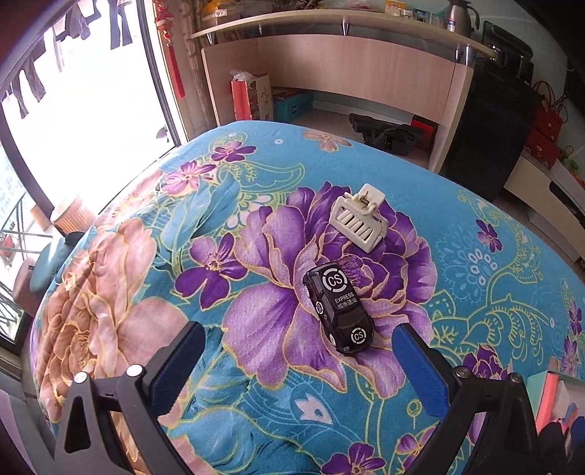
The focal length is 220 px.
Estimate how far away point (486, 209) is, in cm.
22.2
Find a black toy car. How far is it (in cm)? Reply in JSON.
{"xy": [339, 311], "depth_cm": 14.8}
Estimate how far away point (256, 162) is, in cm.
28.4
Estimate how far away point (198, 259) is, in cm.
19.7
